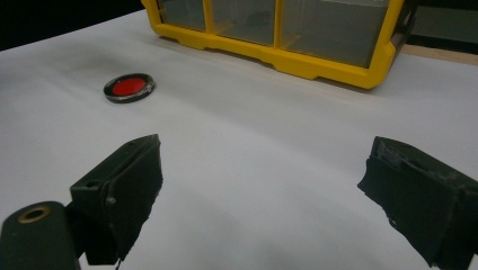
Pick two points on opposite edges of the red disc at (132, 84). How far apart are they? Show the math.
Physical size: about 4.0 cm
Edge pixels: (112, 90), (145, 82)
Size in the image = sqrt((145 - 112)^2 + (90 - 82)^2) = 34 px
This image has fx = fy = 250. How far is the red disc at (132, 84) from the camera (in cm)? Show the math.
Depth = focal length * physical size / size in the image = 250 * 4.0 / 34 = 29.4 cm
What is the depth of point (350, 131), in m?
0.233
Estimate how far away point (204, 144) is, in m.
0.230
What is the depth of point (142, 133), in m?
0.247
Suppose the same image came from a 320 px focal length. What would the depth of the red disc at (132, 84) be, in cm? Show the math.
Depth = focal length * physical size / size in the image = 320 * 4.0 / 34 = 37.6 cm
